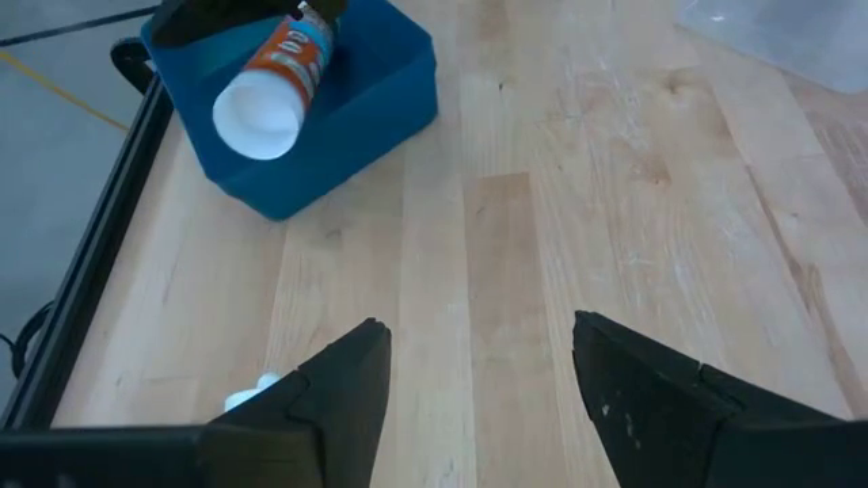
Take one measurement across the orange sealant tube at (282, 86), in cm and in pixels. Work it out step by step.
True size ≈ 4.7 cm
Edges: (250, 59), (308, 108)
Size in pixels = √((308 − 250)² + (108 − 59)²) = 76 px
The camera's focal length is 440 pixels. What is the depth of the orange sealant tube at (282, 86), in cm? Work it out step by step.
Depth = focal length × true size / size in pixels = 440 × 4.7 / 76 = 27.2 cm
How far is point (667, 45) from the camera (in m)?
0.349
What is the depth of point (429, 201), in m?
0.326
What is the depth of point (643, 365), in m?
0.074
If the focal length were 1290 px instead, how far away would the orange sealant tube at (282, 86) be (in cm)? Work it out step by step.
Depth = focal length × true size / size in pixels = 1290 × 4.7 / 76 = 79.8 cm
